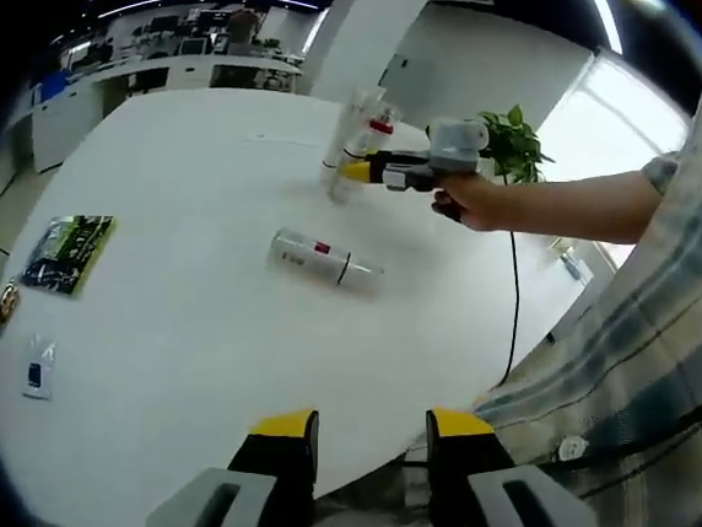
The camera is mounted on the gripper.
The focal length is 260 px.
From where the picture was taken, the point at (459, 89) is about 2221 mm away.
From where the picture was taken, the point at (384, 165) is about 333 mm away.
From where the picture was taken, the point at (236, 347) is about 194 mm away.
